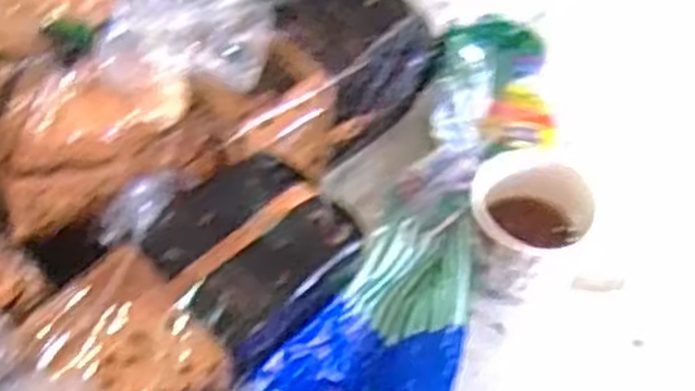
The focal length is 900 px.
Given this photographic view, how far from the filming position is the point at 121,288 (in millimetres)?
550

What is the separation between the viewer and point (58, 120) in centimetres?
49.6

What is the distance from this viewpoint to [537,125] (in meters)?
0.736

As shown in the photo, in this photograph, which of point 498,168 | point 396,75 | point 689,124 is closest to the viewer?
point 498,168

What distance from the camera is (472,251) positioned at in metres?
0.637

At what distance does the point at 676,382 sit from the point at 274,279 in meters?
0.305

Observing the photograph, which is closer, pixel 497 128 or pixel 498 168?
pixel 498 168

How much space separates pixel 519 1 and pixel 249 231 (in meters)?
0.411

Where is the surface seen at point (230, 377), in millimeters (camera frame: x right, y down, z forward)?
(-73, 113, 551)

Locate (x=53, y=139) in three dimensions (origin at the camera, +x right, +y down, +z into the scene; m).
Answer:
(-0.165, -0.032, 0.496)

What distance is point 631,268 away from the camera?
2.333ft

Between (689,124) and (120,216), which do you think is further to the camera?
(689,124)

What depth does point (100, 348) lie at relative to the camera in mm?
524

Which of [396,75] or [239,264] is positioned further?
[396,75]

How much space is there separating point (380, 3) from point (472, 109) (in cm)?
11.6

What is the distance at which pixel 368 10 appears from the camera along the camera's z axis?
0.702 metres

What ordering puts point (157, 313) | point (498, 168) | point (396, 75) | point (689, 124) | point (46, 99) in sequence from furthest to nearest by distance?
point (689, 124), point (396, 75), point (498, 168), point (157, 313), point (46, 99)

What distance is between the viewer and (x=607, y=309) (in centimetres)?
67.7

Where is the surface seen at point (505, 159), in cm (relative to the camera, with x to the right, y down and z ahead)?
(11.1, -2.5, 64.6)

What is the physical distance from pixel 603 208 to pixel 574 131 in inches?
3.15

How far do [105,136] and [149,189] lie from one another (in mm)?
70

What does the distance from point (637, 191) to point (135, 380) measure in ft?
1.494

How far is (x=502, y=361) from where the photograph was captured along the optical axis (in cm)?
64.7
